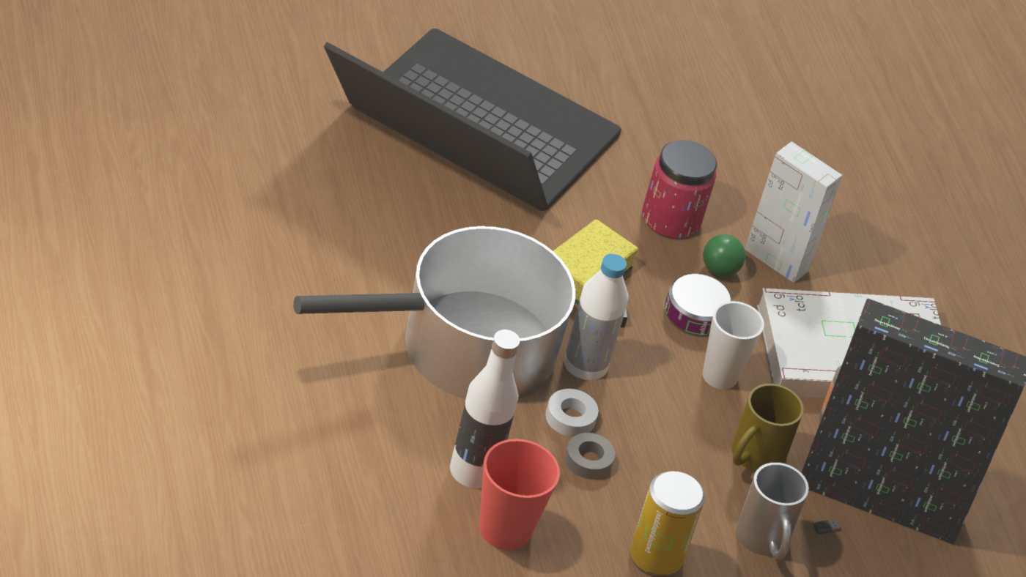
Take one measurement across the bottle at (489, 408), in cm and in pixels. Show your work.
Actual span ≈ 5.9 cm
Endpoints: (465, 402), (513, 414)
Apparent span = √((513 − 465)² + (414 − 402)²) = 49 px
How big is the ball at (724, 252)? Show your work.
Actual span ≈ 5.5 cm
Endpoints: (724, 234), (724, 276)
Apparent span = 276 − 234 = 42 px
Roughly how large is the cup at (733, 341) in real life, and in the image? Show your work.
Actual span ≈ 11.3 cm
Endpoints: (724, 389), (742, 302)
Apparent span = √((742 − 724)² + (389 − 302)²) = 89 px
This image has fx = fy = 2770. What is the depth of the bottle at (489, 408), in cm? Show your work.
Distance from the camera = focal length × actual span / apparent span = 2770 × 5.9 / 49 = 333.5 cm
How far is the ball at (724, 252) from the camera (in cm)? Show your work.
Distance from the camera = focal length × actual span / apparent span = 2770 × 5.5 / 42 = 362.7 cm
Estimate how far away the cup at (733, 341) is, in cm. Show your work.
Distance from the camera = focal length × actual span / apparent span = 2770 × 11.3 / 89 = 351.7 cm
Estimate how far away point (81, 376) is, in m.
3.366
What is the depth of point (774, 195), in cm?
365.0
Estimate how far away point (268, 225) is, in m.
3.607
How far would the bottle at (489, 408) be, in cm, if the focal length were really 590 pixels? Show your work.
Distance from the camera = focal length × actual span / apparent span = 590 × 5.9 / 49 = 71.0 cm
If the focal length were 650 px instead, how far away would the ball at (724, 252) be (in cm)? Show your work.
Distance from the camera = focal length × actual span / apparent span = 650 × 5.5 / 42 = 85.1 cm
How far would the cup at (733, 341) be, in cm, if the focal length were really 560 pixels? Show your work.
Distance from the camera = focal length × actual span / apparent span = 560 × 11.3 / 89 = 71.1 cm
